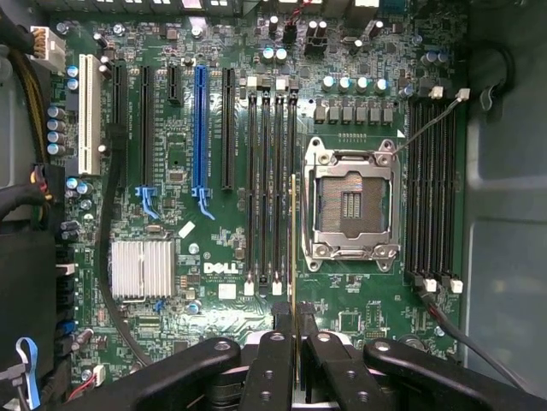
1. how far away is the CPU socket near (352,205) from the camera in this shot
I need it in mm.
262mm
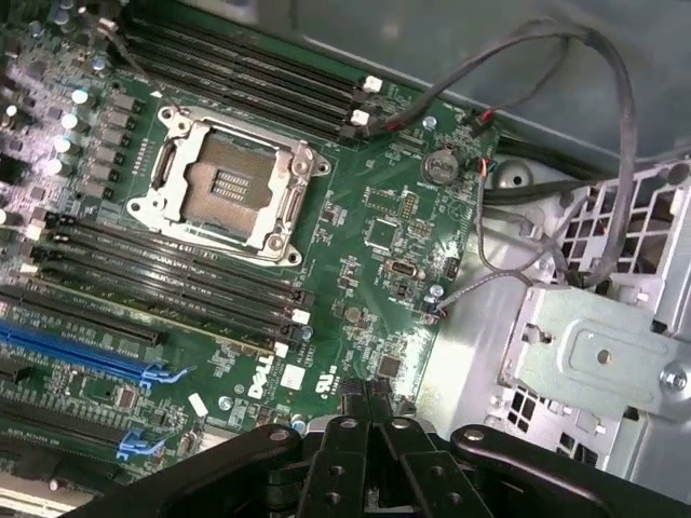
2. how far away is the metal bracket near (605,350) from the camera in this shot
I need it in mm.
182mm
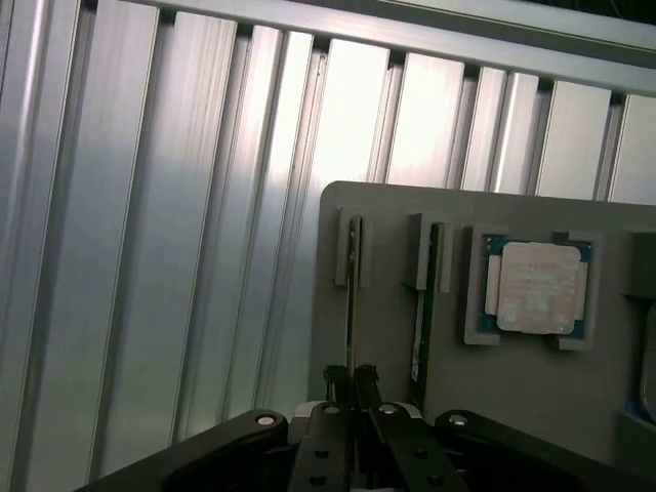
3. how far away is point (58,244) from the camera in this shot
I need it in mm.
205mm
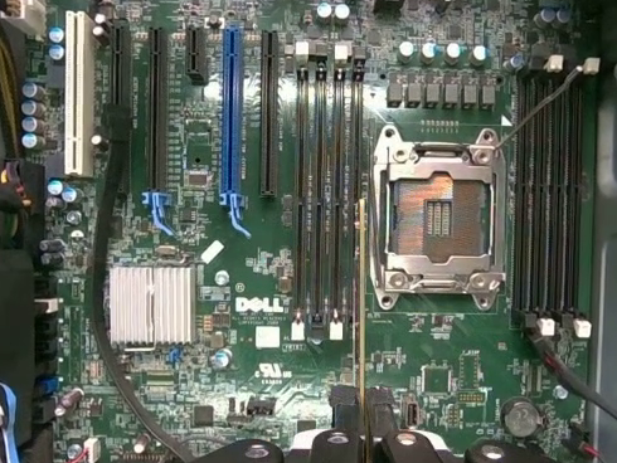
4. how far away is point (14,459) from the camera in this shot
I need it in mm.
194mm
